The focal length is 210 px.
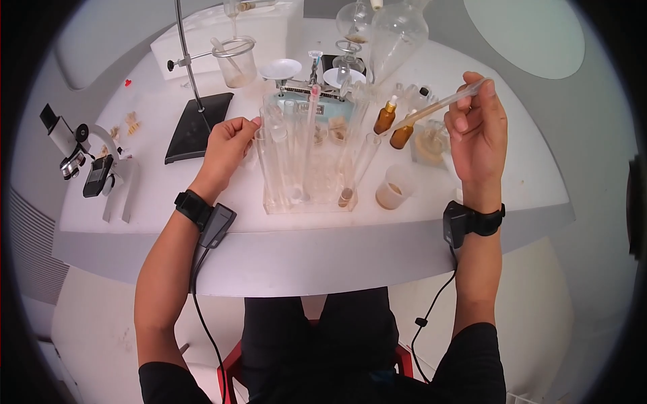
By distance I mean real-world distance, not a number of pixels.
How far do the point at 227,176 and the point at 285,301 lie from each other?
0.415 meters

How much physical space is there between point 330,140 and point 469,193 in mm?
262

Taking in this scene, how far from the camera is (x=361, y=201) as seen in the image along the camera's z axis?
347mm

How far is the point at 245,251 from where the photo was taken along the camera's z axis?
11.83 inches

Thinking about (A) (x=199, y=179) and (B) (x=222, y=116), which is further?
(B) (x=222, y=116)

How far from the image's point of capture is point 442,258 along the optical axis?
340 mm

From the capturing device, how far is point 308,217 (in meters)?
0.328

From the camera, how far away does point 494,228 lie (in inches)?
8.68

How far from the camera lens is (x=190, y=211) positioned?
9.87 inches

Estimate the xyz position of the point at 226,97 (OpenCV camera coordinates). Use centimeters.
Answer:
(-23.9, -26.5, 40.0)

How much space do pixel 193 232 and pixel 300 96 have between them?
1.069ft

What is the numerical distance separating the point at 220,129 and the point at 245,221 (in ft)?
0.514

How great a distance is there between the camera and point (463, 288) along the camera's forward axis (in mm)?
300

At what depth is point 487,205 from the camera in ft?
0.698

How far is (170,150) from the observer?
33.6 cm

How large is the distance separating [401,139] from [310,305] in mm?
522

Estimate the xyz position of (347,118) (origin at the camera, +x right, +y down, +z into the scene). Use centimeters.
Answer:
(4.1, -18.8, 40.4)

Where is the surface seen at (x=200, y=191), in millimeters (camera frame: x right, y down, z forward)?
(-183, -25, 260)

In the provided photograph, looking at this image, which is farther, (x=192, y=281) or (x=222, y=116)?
(x=222, y=116)

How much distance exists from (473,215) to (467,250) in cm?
7.4
